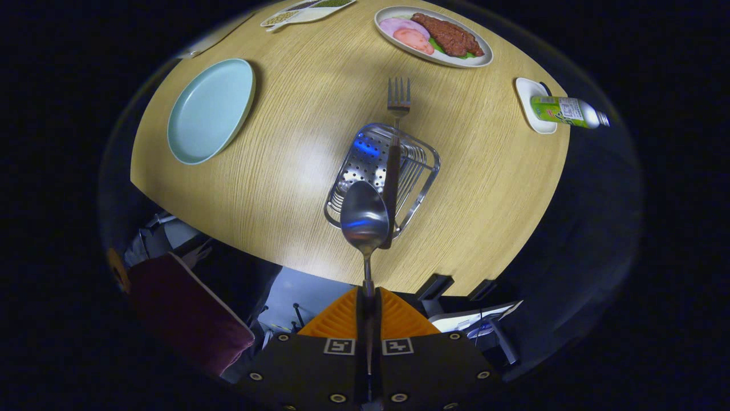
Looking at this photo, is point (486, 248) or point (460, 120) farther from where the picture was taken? Point (486, 248).
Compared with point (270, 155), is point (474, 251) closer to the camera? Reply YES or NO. NO.
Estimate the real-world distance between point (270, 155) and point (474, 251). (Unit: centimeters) 39.8 centimetres.
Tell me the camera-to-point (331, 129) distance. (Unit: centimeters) 21.3 centimetres.
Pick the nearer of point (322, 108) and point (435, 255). Point (322, 108).
